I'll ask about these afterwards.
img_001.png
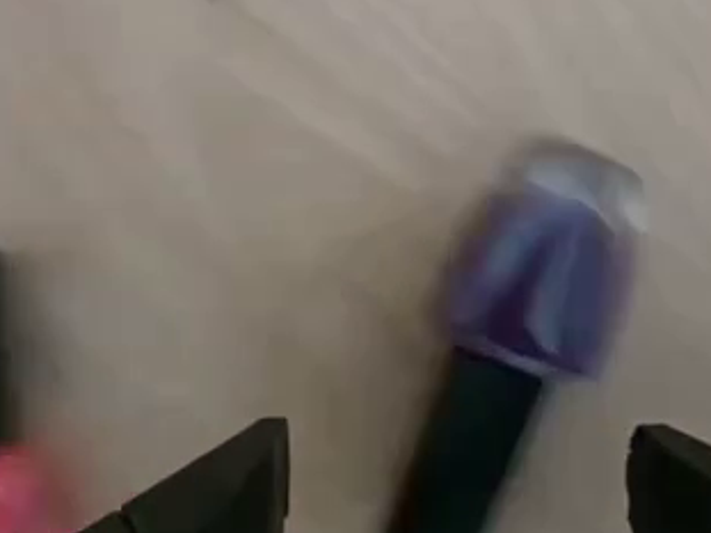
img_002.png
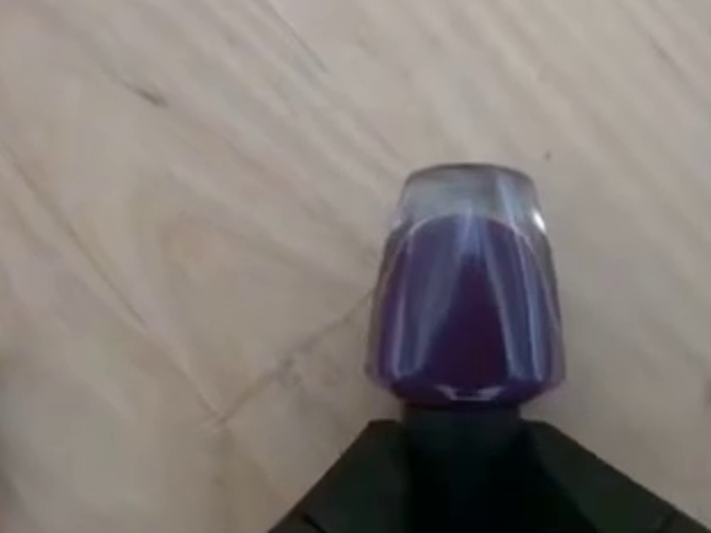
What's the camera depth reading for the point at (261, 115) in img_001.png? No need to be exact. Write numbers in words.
Five inches.
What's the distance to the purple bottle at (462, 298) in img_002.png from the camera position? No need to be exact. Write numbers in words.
Three inches.
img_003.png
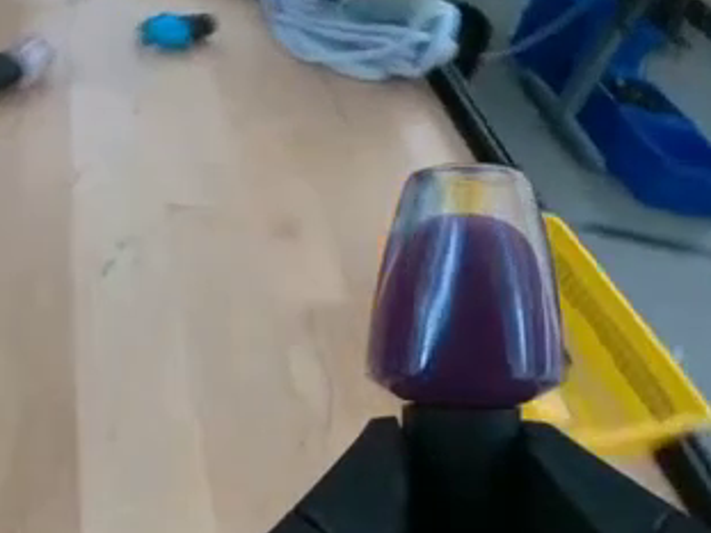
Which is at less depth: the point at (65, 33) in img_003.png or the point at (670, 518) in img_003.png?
The point at (670, 518) in img_003.png.
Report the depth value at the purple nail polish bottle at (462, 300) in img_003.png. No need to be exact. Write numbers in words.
Four inches.
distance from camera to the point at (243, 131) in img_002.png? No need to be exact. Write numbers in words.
Four inches.
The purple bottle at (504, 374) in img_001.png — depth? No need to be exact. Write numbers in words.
Four inches.
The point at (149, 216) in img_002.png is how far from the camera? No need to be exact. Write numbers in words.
Four inches.
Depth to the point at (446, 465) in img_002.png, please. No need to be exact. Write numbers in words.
Three inches.
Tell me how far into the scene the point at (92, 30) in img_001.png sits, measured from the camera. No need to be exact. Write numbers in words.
Five inches.
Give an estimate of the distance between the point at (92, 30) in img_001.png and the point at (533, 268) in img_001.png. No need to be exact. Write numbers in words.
Three inches.
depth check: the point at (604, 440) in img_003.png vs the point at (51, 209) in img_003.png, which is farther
The point at (51, 209) in img_003.png.
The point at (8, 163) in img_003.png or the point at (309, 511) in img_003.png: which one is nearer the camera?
The point at (309, 511) in img_003.png.
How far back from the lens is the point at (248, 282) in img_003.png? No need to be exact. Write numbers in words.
Fifteen inches.
